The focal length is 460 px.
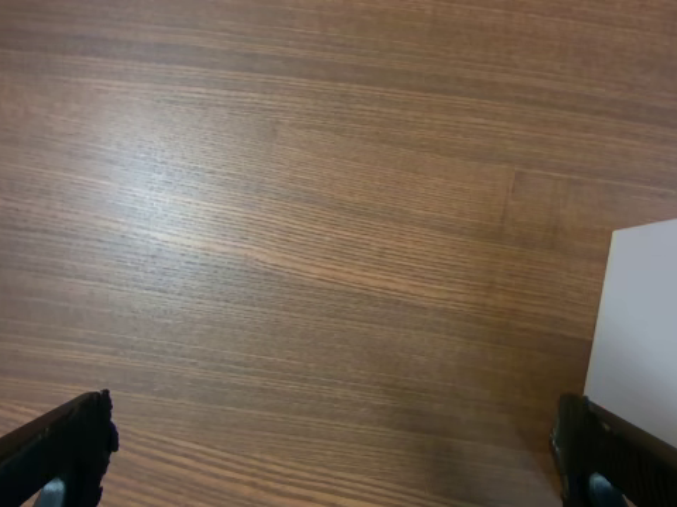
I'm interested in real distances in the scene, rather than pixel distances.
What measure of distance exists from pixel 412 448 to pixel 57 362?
245 millimetres

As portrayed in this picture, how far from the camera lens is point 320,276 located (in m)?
0.308

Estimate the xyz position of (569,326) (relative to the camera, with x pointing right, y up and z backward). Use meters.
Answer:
(0.154, -0.049, -0.305)

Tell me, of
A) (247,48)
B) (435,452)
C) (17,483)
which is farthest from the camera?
(247,48)

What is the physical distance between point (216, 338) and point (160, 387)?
50 mm

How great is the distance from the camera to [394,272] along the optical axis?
0.308 m

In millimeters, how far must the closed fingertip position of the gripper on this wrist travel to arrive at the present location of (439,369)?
223

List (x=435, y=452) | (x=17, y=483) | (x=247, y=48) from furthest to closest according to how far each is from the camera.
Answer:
(x=247, y=48) → (x=435, y=452) → (x=17, y=483)

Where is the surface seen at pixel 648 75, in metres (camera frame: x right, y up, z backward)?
(0.216, 0.125, -0.318)

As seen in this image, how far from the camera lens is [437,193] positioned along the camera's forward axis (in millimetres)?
312

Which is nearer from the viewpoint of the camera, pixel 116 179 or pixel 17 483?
pixel 17 483

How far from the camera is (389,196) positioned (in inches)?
12.29

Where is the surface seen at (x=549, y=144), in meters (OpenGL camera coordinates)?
(0.145, 0.075, -0.315)

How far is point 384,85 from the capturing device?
31.8 cm

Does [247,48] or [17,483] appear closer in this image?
[17,483]

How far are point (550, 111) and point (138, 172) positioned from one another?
28.8cm

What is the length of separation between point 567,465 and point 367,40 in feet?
0.988

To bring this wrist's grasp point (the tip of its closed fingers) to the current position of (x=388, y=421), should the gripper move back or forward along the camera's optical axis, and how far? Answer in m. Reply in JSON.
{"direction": "forward", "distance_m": 0.206}

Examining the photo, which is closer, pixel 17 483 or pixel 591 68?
pixel 17 483

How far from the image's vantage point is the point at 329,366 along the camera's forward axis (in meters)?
0.304

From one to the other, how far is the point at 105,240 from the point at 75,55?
0.135 metres

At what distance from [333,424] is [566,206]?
0.215 meters

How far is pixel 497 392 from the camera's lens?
302 millimetres

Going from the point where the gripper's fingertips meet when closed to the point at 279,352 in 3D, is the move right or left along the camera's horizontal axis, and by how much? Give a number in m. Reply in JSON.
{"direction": "left", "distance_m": 0.037}

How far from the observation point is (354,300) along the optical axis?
1.007 feet

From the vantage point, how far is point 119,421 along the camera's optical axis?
30.2 centimetres

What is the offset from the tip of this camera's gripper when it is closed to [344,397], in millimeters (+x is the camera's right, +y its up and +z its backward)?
(6, -62, -207)
